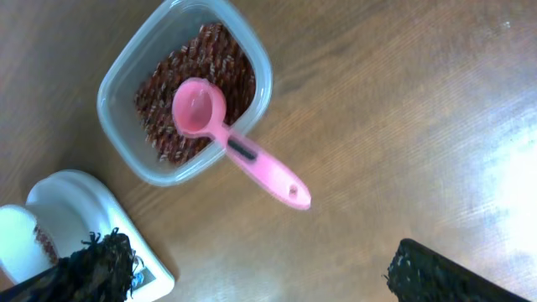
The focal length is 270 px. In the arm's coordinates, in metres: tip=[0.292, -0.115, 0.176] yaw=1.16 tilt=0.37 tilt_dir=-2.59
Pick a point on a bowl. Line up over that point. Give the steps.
Bowl: pixel (170, 28)
Going straight down, the gripper lands at: (325, 147)
Offset right in the image ≈ -0.124 m
Offset up in the image ≈ 0.105 m
Image right, in the arm's axes = (cos(yaw), sin(yaw)) = (cos(1.16), sin(1.16)) = (0.399, 0.917)
Image up, in the arm's axes = (-sin(yaw), cos(yaw)) = (-0.917, 0.399)
Move = offset right × image right + offset up × image up = -0.124 × (0.399, 0.917) + 0.105 × (-0.917, 0.399) = (-0.146, -0.072) m
New position = tip + move = (0.292, -0.115) + (-0.146, -0.072) = (0.146, -0.187) m
Distance to move = √((-0.146)² + (-0.072)²) = 0.163 m
Lined up before the move (within 0.02 m)? 0.163 ≥ 0.02, so no
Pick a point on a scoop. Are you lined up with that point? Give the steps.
Scoop: pixel (198, 107)
Going straight down, the gripper lands at: (325, 147)
Offset right in the image ≈ -0.101 m
Offset up in the image ≈ 0.039 m
Image right, in the arm's axes = (cos(yaw), sin(yaw)) = (cos(1.16), sin(1.16)) = (0.399, 0.917)
Image up, in the arm's axes = (-sin(yaw), cos(yaw)) = (-0.917, 0.399)
Move = offset right × image right + offset up × image up = -0.101 × (0.399, 0.917) + 0.039 × (-0.917, 0.399) = (-0.076, -0.077) m
New position = tip + move = (0.292, -0.115) + (-0.076, -0.077) = (0.216, -0.192) m
Distance to move = √((-0.076)² + (-0.077)²) = 0.108 m
Lined up (within 0.02 m)? 0.108 ≥ 0.02, so no
